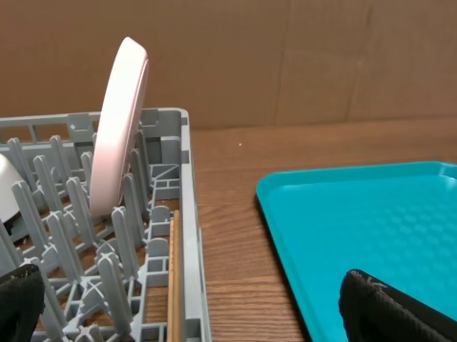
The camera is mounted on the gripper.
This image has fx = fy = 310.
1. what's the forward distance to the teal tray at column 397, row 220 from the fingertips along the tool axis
~0.223 m
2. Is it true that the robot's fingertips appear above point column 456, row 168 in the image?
no
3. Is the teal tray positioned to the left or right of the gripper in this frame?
right
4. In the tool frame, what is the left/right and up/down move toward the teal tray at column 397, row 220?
right 0.234 m, then down 0.133 m
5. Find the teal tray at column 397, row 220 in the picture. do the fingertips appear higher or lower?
lower
